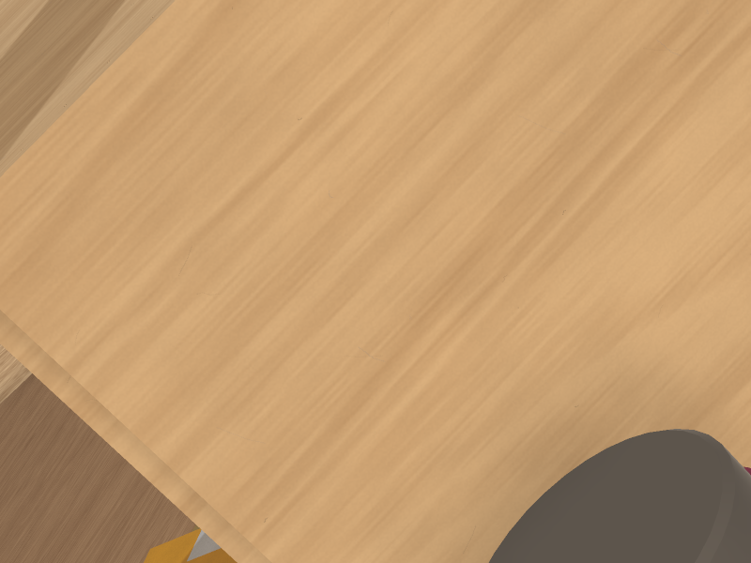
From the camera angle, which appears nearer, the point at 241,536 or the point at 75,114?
the point at 75,114

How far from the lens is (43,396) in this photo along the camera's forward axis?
4271mm

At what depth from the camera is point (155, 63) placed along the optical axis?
56.5 centimetres

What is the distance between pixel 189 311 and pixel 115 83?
58 mm

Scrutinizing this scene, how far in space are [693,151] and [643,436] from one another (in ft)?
0.253

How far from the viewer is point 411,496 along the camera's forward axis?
0.610 m

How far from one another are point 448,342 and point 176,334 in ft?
0.227

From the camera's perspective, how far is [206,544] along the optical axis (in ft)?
3.242

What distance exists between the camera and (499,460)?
61.5 cm

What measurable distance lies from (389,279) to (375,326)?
0.012 meters

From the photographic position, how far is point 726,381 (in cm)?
63.0

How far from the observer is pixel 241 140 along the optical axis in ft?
1.889

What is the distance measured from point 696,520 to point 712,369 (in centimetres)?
9.2

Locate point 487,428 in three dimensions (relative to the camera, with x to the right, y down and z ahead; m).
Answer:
(0.028, 0.037, 0.612)

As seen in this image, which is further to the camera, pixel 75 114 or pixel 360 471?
pixel 360 471

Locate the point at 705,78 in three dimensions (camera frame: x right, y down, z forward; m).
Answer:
(0.082, -0.051, 0.609)

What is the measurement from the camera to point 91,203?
56.8cm

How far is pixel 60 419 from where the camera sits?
4127mm

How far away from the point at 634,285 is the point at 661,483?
0.070 metres

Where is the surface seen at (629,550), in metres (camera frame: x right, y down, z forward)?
(0.057, 0.061, 0.552)
